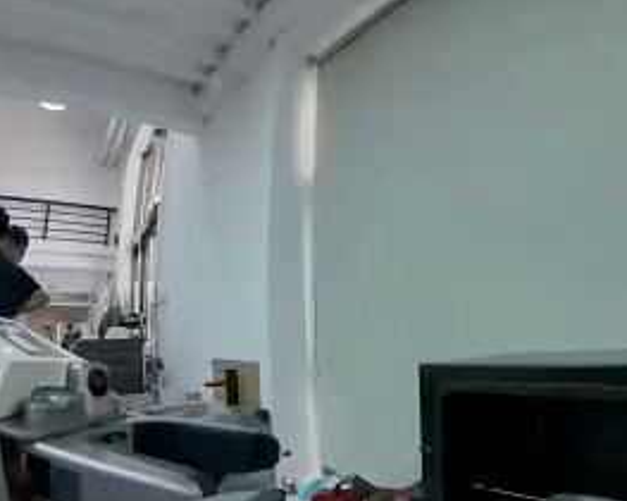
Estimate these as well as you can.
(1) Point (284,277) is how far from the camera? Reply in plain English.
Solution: The camera's distance to point (284,277) comes out to 166 cm.
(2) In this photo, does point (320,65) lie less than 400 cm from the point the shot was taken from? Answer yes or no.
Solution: yes
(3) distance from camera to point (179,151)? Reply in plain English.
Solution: The z-distance from the camera to point (179,151) is 337 cm.
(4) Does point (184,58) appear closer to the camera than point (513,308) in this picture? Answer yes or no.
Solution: no
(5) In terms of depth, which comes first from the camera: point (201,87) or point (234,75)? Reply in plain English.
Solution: Looking at point (201,87) and point (234,75), what sits nearer the lens is point (234,75).
